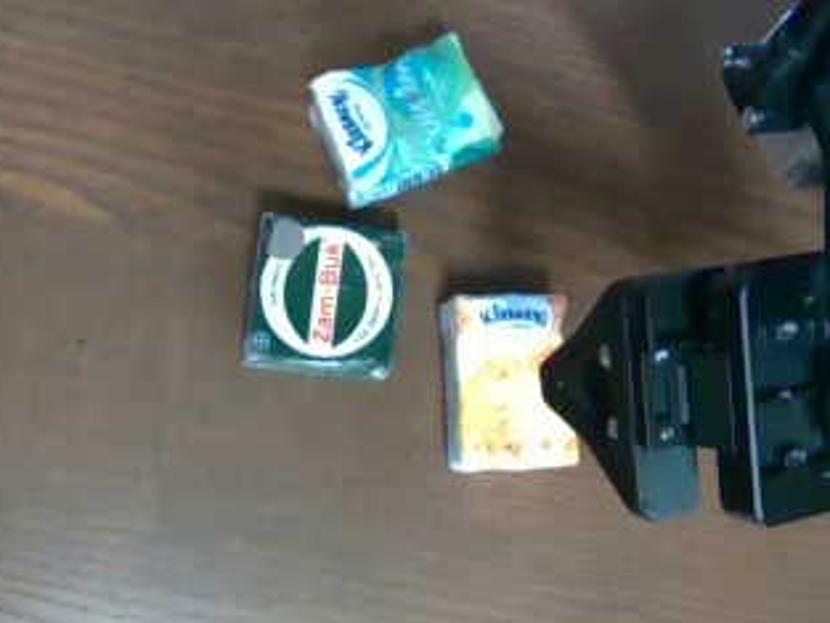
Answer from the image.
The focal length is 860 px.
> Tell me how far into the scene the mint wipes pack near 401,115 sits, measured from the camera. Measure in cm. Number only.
35.8
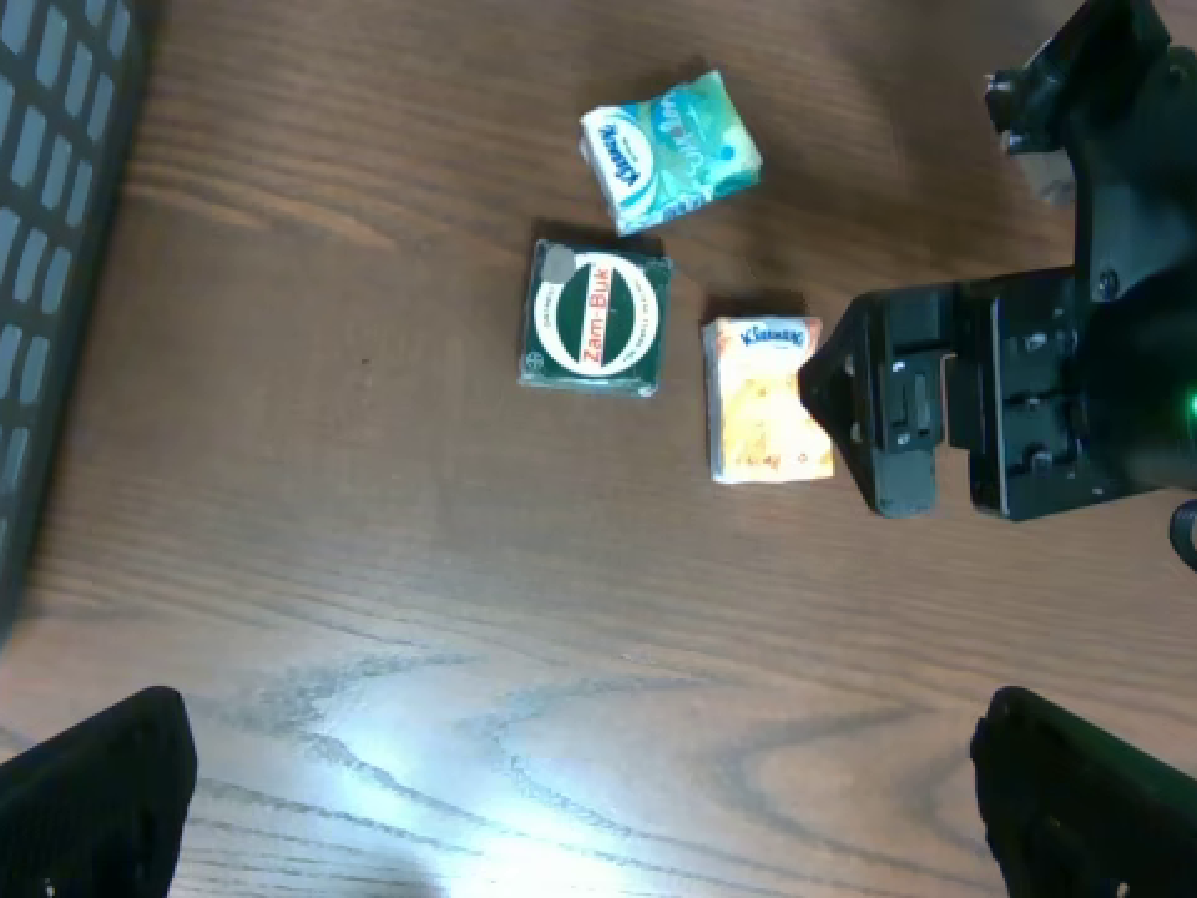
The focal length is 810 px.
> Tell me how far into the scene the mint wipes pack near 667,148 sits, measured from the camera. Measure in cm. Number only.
35.8
